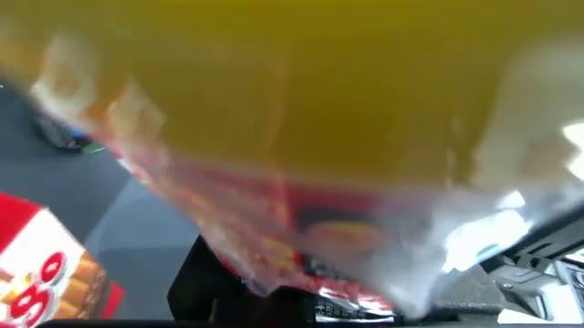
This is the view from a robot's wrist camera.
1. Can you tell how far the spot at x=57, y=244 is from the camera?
15.1 centimetres
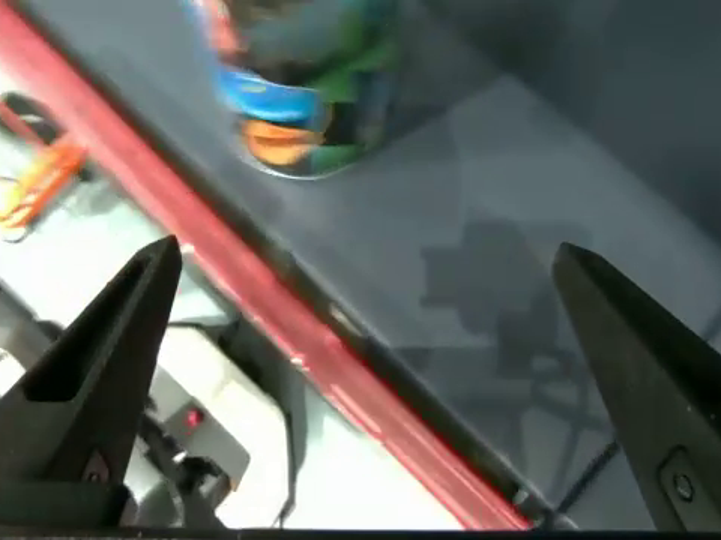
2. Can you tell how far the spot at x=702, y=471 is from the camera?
7.5 centimetres
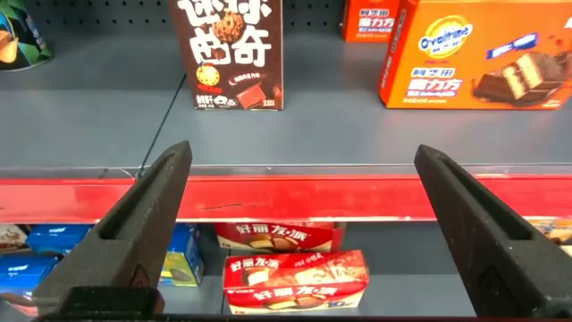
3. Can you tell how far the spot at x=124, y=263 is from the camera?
7.0 centimetres
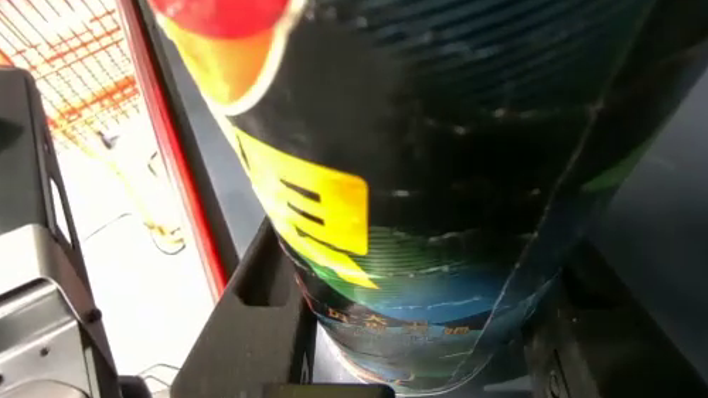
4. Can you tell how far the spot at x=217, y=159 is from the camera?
23.7 centimetres
